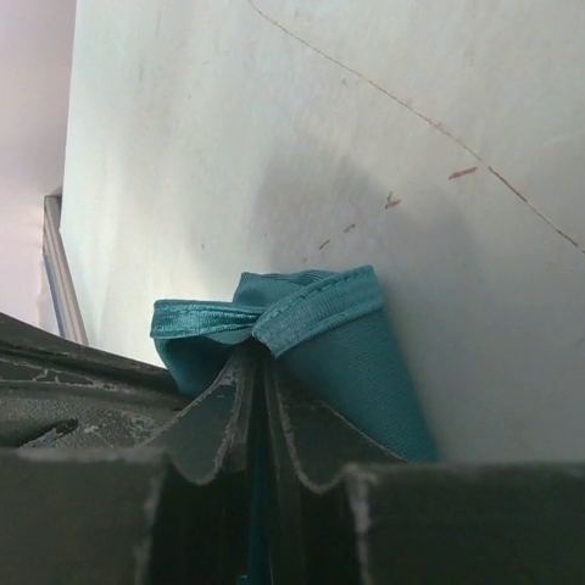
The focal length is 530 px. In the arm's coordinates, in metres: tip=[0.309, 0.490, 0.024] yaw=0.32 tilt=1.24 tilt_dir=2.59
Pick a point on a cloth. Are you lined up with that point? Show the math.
Cloth: pixel (312, 313)
Spot straight below the gripper: (259, 352)
Offset right in the picture ~ 0.036 m
Offset up in the picture ~ 0.016 m
Picture right, in the arm's axes = (cos(yaw), sin(yaw)) = (cos(0.32), sin(0.32)) = (0.949, 0.315)
Picture up, in the arm's axes = (-sin(yaw), cos(yaw)) = (-0.315, 0.949)
Move = offset right * picture right + offset up * picture up = 0.036 * (0.949, 0.315) + 0.016 * (-0.315, 0.949) = (0.029, 0.027) m
Target = tip + move = (0.309, 0.490) + (0.029, 0.027) = (0.338, 0.517) m
Length of the move = sqrt(0.029**2 + 0.027**2) = 0.040 m
Lined up (within 0.02 m)? 0.040 >= 0.02, so no
